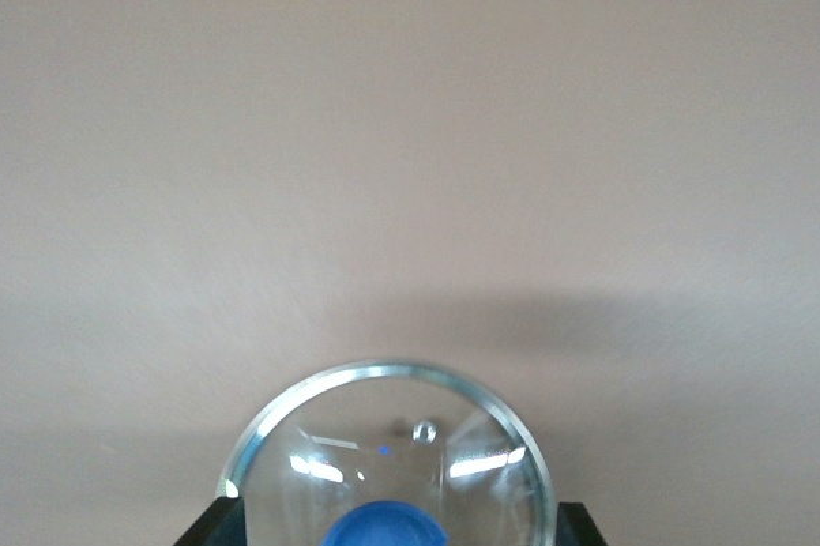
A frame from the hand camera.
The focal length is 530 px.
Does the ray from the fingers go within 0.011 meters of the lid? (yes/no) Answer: No.
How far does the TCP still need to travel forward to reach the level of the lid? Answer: 0.106 meters.
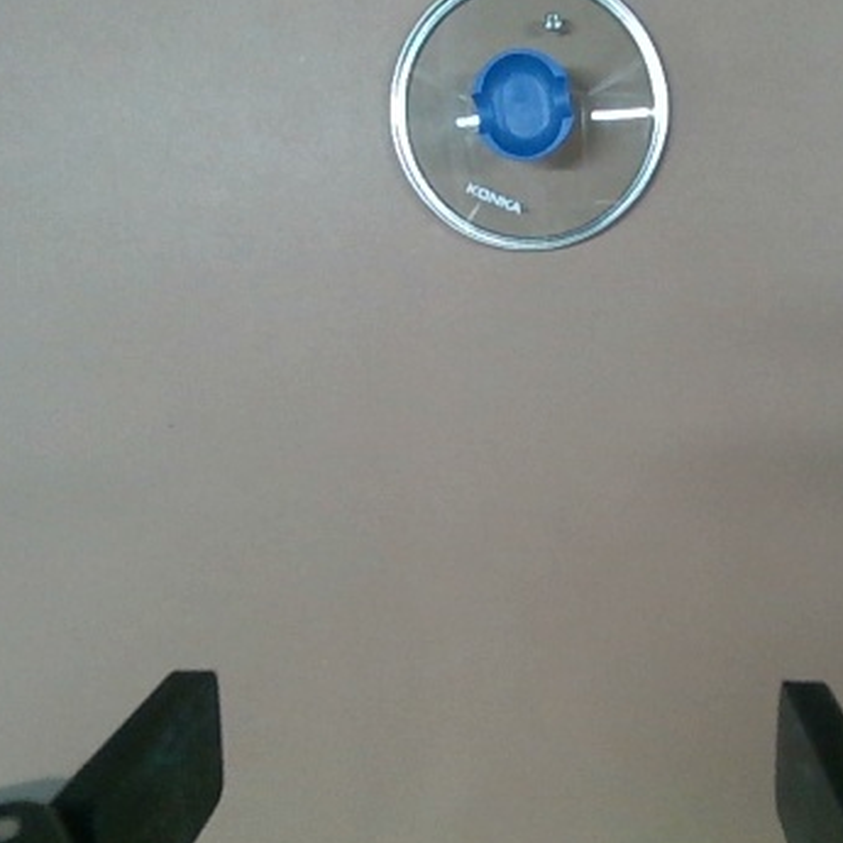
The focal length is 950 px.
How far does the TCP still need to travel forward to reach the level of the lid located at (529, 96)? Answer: 0.395 meters.
